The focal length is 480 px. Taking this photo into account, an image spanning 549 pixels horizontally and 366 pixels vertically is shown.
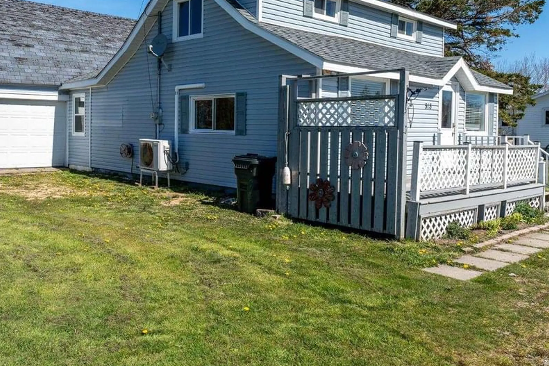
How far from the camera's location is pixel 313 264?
605cm

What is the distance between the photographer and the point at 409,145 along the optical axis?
10.1 meters

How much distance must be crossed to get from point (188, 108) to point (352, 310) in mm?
9132

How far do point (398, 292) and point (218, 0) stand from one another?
8568 mm

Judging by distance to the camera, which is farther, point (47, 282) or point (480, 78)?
point (480, 78)

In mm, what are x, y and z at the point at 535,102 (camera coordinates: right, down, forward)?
(15330, -4917, 29737)

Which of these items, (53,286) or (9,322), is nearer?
(9,322)

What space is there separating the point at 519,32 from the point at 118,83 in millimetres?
19718

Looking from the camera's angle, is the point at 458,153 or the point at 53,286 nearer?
the point at 53,286

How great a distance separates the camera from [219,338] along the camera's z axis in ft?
12.5

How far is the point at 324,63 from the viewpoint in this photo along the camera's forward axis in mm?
9402

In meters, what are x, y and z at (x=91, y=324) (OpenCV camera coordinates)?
(-1.51, 1.14, 3.93)

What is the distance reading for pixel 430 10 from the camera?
24172 millimetres

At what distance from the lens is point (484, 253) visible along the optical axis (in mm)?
7156

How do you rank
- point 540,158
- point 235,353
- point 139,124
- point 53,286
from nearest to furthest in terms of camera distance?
point 235,353 < point 53,286 < point 540,158 < point 139,124

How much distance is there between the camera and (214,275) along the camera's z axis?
5.38 m

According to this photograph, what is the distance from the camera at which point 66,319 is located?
157 inches

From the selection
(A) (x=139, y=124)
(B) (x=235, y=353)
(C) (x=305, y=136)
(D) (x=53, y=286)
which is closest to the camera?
(B) (x=235, y=353)

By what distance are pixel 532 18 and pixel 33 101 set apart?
22.8m

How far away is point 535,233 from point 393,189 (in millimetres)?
3094

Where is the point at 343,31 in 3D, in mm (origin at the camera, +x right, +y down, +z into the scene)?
(1953, -4411, 13717)

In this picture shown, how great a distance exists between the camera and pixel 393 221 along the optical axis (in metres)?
7.41

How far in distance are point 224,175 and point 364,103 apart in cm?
493
